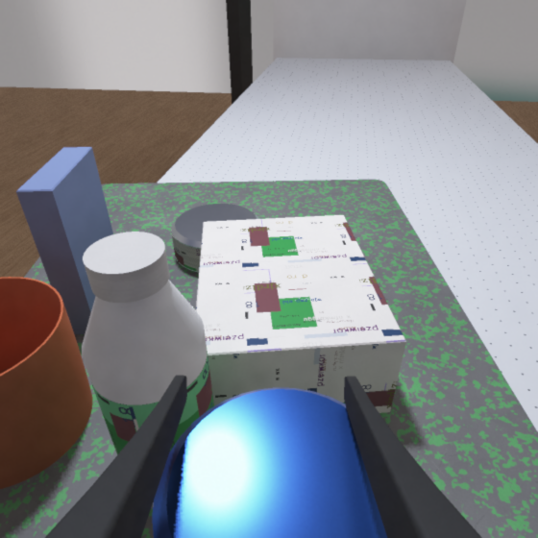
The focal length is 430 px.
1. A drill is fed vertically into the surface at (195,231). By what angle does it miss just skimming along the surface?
90°.
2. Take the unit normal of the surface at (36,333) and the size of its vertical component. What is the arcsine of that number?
2°.
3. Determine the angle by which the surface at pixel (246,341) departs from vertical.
90°.
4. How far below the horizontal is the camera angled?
34°.
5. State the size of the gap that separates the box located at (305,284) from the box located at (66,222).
81 millimeters.
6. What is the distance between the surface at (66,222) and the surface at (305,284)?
162 millimeters.
